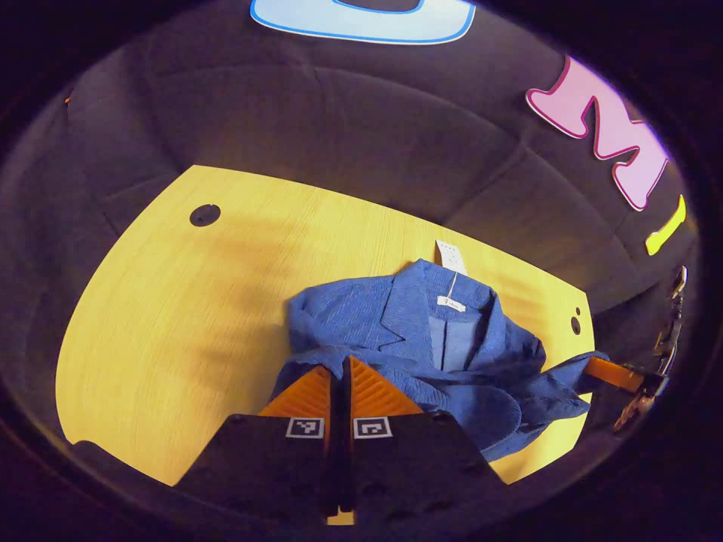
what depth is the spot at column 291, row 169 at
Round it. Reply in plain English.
Close to 0.41 m.
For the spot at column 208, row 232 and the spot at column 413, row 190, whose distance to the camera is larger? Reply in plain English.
That would be the spot at column 413, row 190.
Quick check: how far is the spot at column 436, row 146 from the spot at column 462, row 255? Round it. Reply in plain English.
approx 0.23 m
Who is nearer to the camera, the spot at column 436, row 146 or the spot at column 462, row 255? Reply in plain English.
I'd say the spot at column 436, row 146.
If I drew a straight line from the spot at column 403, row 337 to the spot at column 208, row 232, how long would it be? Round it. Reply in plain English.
Close to 0.34 m.
